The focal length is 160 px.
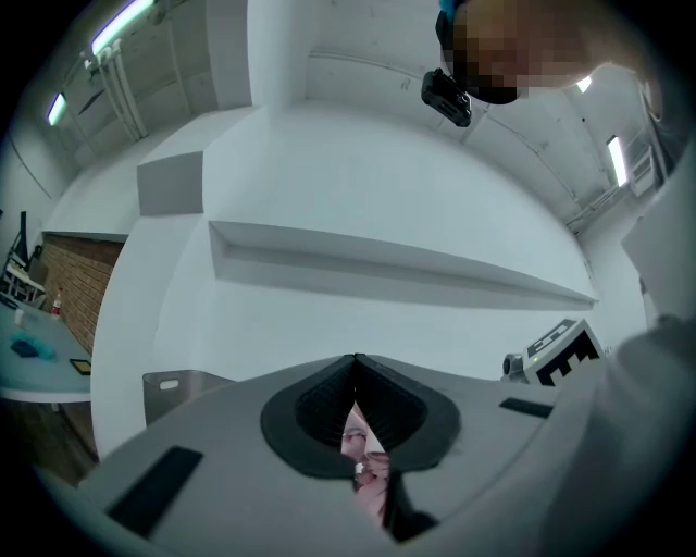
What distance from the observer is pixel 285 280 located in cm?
56.5

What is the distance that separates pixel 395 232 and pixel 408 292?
0.817 ft

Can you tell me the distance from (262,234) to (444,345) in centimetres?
78.2

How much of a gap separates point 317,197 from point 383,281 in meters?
0.391

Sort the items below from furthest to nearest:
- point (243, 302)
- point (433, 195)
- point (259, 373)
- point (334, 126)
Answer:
point (334, 126), point (433, 195), point (243, 302), point (259, 373)

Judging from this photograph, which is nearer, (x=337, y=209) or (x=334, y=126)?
(x=337, y=209)

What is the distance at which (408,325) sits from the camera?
57.6 cm

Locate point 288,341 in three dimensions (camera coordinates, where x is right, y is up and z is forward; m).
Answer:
(-0.195, -0.209, 0.489)

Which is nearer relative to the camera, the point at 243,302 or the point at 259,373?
the point at 259,373

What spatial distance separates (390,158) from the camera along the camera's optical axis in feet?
2.177

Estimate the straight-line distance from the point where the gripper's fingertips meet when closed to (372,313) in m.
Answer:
0.475

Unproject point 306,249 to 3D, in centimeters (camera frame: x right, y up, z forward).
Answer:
(-15.9, 9.6, 58.4)

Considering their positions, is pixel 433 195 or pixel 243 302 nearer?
pixel 243 302

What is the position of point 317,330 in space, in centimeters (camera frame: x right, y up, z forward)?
(-10.7, -17.8, 51.9)

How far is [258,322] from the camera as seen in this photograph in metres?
0.493

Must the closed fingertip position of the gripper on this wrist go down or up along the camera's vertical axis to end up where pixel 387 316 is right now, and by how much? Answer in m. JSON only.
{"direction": "down", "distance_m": 0.092}

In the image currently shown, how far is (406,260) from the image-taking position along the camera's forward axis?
609 mm

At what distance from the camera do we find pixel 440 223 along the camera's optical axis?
22.85 inches

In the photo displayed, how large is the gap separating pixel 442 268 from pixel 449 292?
123mm

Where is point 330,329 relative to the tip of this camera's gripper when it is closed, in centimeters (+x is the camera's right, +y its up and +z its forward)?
(-7.3, -12.3, 41.8)

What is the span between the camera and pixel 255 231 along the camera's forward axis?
1.594ft

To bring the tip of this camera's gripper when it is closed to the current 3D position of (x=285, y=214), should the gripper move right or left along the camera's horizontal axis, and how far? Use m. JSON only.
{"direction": "left", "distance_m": 0.209}

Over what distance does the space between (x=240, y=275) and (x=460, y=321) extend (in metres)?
0.904

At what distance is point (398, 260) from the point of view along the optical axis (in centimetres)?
61.4

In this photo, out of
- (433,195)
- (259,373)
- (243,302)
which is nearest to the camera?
(259,373)

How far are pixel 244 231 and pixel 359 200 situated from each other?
1.337 feet

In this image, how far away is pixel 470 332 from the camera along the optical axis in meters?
0.607
